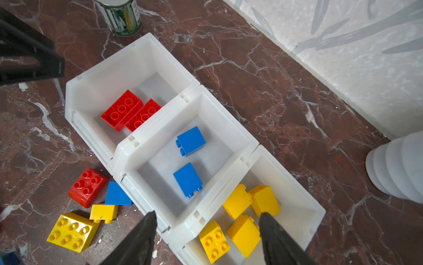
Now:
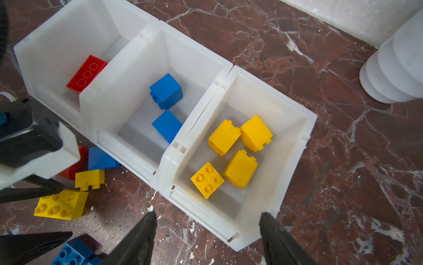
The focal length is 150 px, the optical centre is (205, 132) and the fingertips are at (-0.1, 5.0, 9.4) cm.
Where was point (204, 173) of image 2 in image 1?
[213, 237]
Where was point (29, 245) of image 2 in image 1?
out of view
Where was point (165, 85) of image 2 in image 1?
[191, 138]
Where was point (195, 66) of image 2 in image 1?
[222, 127]
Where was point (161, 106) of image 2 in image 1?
[183, 155]
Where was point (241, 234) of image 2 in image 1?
out of view
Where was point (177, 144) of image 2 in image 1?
[197, 214]
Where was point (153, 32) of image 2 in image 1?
[193, 94]
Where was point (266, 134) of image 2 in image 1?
[276, 208]
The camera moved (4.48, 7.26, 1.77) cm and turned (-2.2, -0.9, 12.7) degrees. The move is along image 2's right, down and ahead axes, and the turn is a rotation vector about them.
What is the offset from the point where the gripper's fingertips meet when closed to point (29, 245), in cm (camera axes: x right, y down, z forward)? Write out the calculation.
Same point in image 1: out of view, so can't triangulate
Depth ≈ 12.4 cm
Right of the camera ≈ -14.8 cm
Down from the camera ≈ 8.8 cm
Offset = (right, down, depth) − fingertips = (-14.8, 8.8, 12.4) − (-0.1, 5.0, 9.4) = (-14.7, 3.8, 3.0) cm
Between the fingers? no
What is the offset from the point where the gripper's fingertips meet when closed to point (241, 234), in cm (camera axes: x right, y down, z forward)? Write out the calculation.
Same point in image 1: out of view, so can't triangulate
Depth ≈ 17.3 cm
Right of the camera ≈ 4.2 cm
Down from the camera ≈ 11.0 cm
Offset = (right, down, depth) − fingertips = (4.2, 11.0, 17.3) − (-0.1, 5.0, 9.4) = (4.3, 6.0, 7.9) cm
Between the fingers? no
